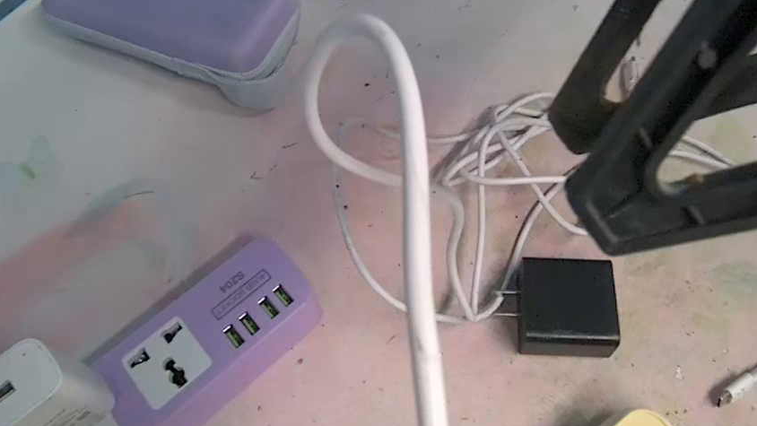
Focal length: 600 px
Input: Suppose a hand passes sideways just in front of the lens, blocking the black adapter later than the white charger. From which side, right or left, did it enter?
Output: left
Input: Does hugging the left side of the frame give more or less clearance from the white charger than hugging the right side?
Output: less
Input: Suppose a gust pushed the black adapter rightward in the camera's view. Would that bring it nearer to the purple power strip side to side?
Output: no
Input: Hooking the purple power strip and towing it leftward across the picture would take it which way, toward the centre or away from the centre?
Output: away from the centre
